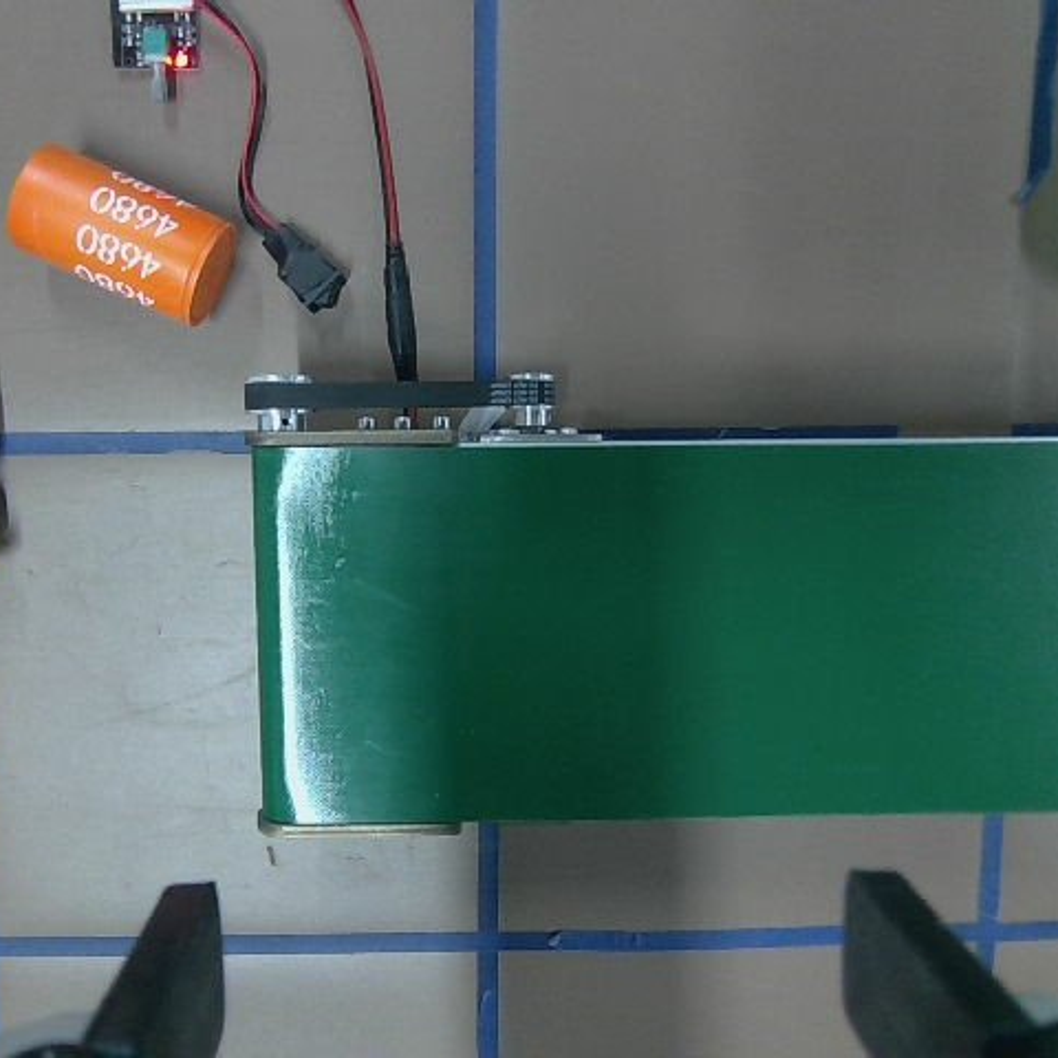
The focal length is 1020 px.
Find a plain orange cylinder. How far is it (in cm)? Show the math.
Pixel: (82, 214)
Opposite edges: (97, 285), (143, 183)
Size in pixels = sqrt((143 - 97)**2 + (285 - 183)**2) = 112 px
Physical size ~ 4.5 cm
Depth = focal length * physical size / size in pixels = 1020 * 4.5 / 112 = 41.0 cm
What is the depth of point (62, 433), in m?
0.455
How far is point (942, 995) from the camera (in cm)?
11.4
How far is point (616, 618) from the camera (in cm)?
39.6
